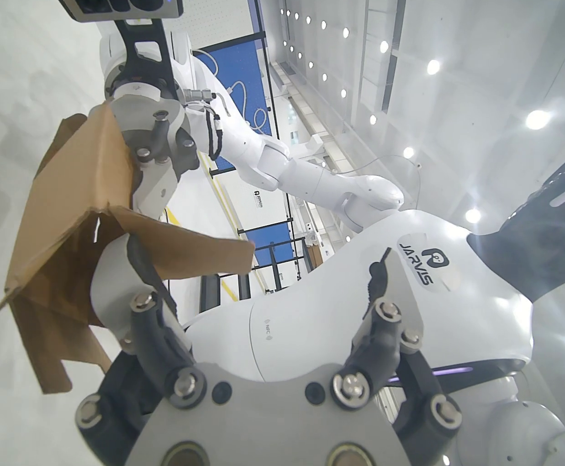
### As seen in the photo, which lies farther from the camera: the surface at column 160, row 136 or the surface at column 444, row 156?
[A] the surface at column 160, row 136
[B] the surface at column 444, row 156
[B]

### From the camera's viewpoint, is the surface at column 418, row 253 closer in than the surface at column 324, row 114?
[A] No
[B] Yes
[B]

### Tell me the distance between the surface at column 160, row 136 and the surface at column 418, row 253.
[A] 25.5 in
[B] 13.6 in
[B]

### Checking: how far is the surface at column 409, row 146 from my camera right now?
[A] 175.3 in
[B] 364.9 in
[A]

### From where the camera sits, does the surface at column 144, row 225 lie nearer than the surface at column 170, row 75?
[A] Yes
[B] No
[A]

### How far apart, point to point, are the surface at column 144, row 225 and the surface at column 409, row 146?
[A] 211.3 in
[B] 429.8 in
[A]

